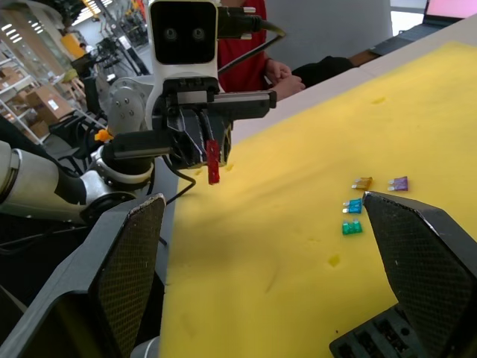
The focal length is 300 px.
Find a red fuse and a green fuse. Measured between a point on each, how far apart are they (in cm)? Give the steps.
Red fuse: pixel (212, 145), depth ≈ 13.4 cm
Green fuse: pixel (350, 227), depth ≈ 28.0 cm
Gap in the image plane ≈ 13.4 cm
Depth gap = 28.0 − 13.4 = 14.6 cm
Distance = √(gap in the image plane² + depth gap²) = √(13.4² + 14.6²) = 19.8 cm
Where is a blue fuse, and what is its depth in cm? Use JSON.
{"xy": [353, 205], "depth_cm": 30.0}
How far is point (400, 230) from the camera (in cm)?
8.3
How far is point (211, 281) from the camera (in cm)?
31.0
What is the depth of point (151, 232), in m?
0.090
